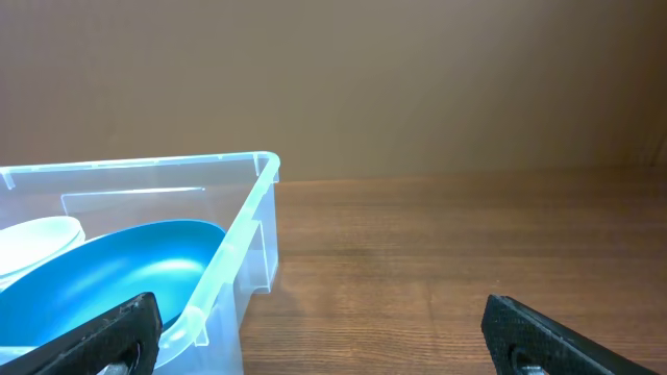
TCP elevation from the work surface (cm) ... 19.0
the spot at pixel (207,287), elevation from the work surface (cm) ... 13.6
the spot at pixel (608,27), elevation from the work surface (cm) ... 23.1
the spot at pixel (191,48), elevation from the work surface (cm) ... 24.6
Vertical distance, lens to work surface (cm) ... 26.2
